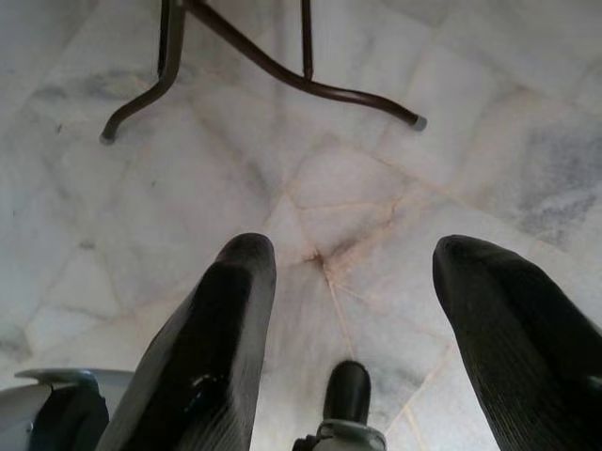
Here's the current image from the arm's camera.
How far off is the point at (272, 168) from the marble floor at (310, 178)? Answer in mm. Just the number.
80
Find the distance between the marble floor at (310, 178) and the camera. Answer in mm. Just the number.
717
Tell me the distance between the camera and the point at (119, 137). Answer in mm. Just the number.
822
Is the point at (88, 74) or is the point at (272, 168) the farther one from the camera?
point at (88, 74)
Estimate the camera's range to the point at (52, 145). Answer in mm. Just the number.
844
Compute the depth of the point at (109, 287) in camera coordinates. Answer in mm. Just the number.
743
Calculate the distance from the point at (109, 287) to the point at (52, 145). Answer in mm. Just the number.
365
